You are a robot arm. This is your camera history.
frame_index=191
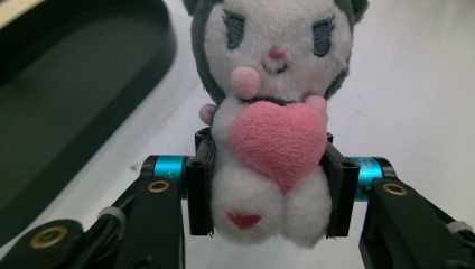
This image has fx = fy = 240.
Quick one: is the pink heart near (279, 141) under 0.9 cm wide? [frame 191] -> No
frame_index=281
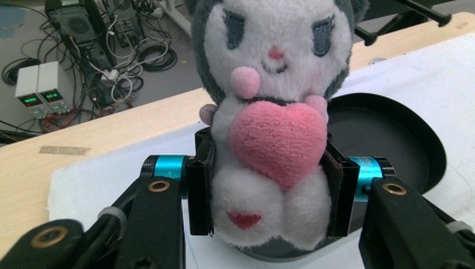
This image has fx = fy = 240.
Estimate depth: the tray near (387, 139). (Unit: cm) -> About 33.2 cm
